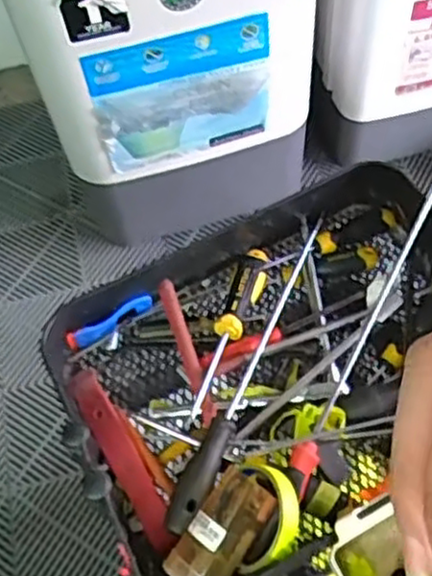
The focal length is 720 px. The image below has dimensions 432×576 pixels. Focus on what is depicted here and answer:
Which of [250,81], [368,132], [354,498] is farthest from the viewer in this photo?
[368,132]

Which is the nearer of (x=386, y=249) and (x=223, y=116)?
(x=386, y=249)

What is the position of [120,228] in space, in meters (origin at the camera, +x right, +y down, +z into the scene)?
(-0.218, -0.136, 1.638)

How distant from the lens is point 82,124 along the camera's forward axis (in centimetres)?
122.3

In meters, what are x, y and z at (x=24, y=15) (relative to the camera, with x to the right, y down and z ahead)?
(-0.279, -0.395, 1.003)

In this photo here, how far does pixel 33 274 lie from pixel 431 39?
98.0cm

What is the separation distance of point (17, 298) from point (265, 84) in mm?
744

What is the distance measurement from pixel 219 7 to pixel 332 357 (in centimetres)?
59.1

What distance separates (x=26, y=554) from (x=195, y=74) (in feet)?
2.98

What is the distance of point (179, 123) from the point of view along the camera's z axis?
126.0cm

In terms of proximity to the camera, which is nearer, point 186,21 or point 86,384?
point 86,384

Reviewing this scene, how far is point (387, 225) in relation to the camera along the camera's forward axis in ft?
2.69

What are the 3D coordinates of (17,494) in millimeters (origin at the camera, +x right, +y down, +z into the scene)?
(-372, 383, 1408)

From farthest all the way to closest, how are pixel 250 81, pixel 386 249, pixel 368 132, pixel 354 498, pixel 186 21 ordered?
pixel 368 132 → pixel 250 81 → pixel 186 21 → pixel 386 249 → pixel 354 498

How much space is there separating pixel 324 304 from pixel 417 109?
0.89 metres

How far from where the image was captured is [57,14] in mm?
989

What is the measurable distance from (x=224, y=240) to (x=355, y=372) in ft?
0.65

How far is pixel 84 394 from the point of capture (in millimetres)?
716

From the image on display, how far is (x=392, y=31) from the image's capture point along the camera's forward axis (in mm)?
1295

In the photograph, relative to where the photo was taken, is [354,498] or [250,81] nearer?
[354,498]

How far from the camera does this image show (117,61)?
1094 millimetres

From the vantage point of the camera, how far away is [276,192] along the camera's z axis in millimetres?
1591

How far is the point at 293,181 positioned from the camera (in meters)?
1.59
